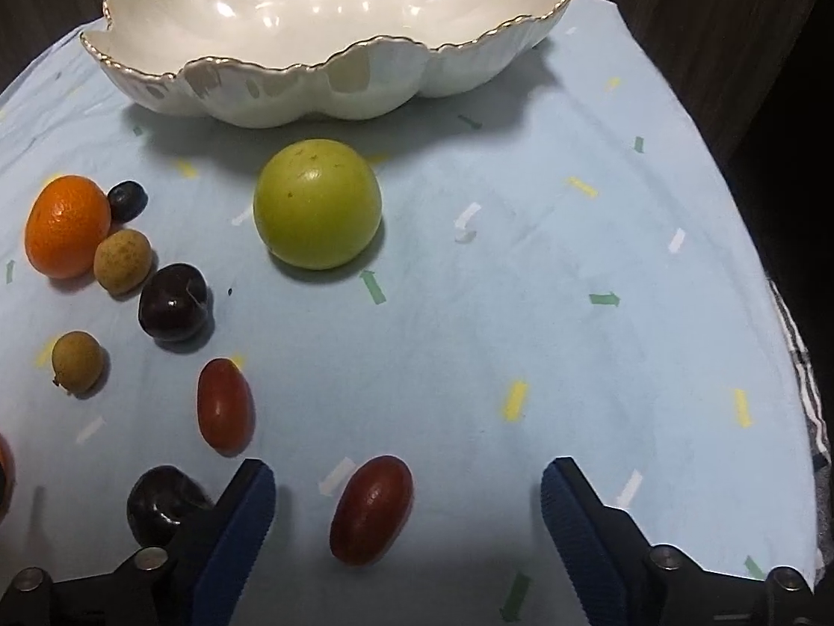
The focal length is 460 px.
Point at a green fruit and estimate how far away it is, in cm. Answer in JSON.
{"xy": [317, 203], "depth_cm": 14.5}
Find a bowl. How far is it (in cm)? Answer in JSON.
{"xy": [282, 97], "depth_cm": 16.2}
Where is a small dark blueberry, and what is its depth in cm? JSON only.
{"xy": [126, 202], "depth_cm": 18.3}
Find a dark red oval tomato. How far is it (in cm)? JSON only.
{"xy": [371, 510], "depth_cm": 12.1}
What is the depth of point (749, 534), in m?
0.124
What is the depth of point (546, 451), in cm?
14.1
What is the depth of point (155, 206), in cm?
19.1
